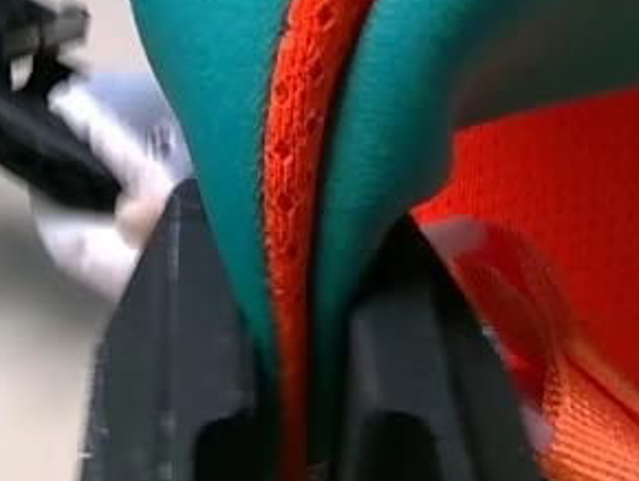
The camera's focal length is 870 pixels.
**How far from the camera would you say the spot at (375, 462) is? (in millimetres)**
85 mm

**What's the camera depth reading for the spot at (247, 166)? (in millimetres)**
85 mm

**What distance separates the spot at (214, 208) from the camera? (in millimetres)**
91 mm

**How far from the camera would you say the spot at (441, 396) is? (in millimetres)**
82 mm

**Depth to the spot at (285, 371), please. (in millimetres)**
90 mm

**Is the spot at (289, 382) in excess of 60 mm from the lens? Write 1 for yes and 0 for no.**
1

